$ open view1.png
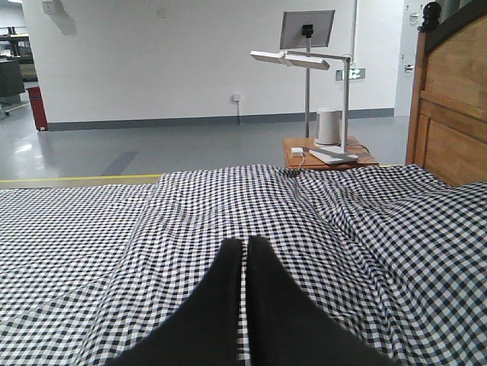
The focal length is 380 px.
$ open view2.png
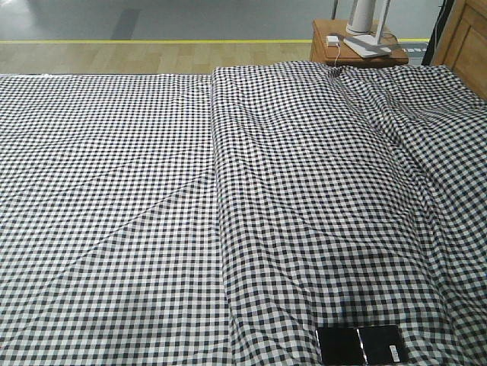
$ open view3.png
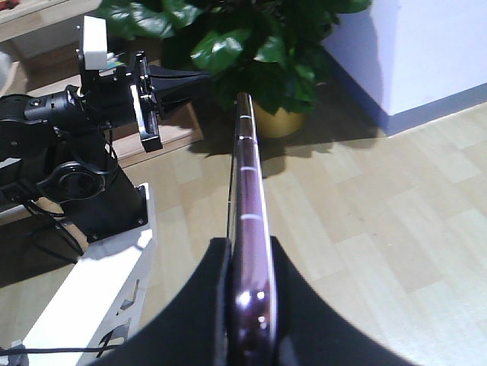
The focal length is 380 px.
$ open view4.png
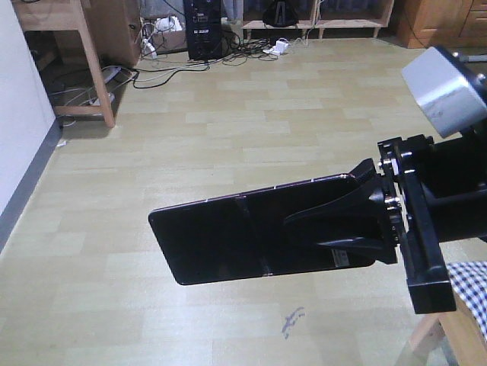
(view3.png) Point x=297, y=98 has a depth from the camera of 1325 mm.
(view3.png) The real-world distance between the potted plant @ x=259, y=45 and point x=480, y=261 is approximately 957 mm.
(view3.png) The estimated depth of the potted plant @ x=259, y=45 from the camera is 1164 mm.
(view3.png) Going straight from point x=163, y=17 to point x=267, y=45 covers 326 mm.
